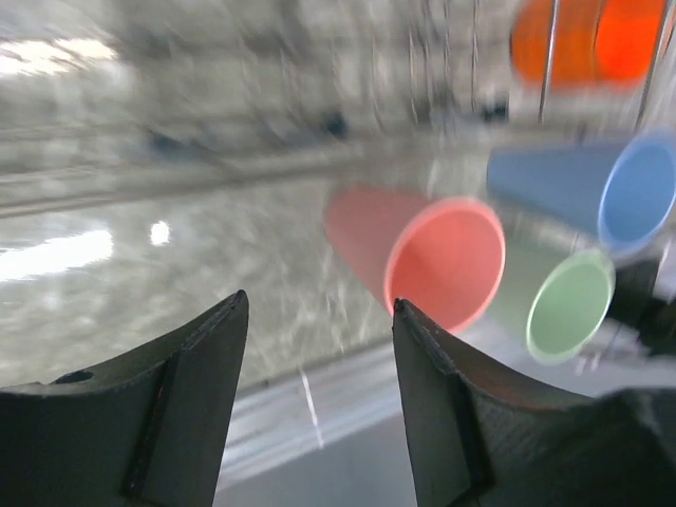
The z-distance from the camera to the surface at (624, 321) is 47.8 centimeters.
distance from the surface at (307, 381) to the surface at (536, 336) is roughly 20.5 centimeters
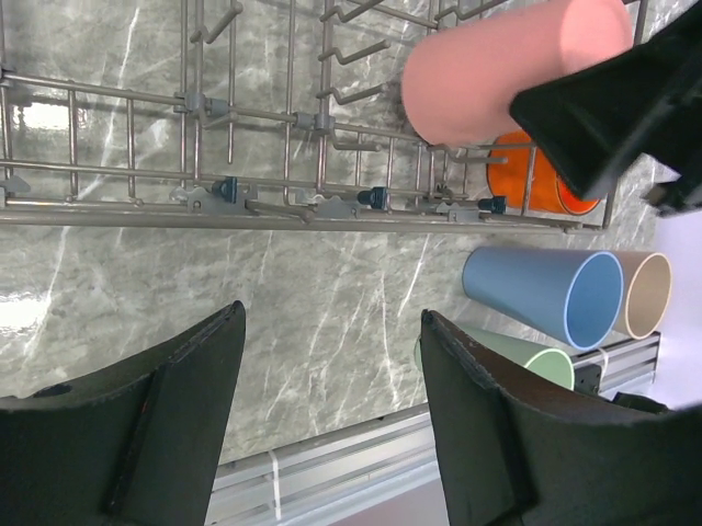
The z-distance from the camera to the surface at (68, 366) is 28.3 centimeters.
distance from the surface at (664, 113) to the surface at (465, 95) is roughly 12.5 centimeters
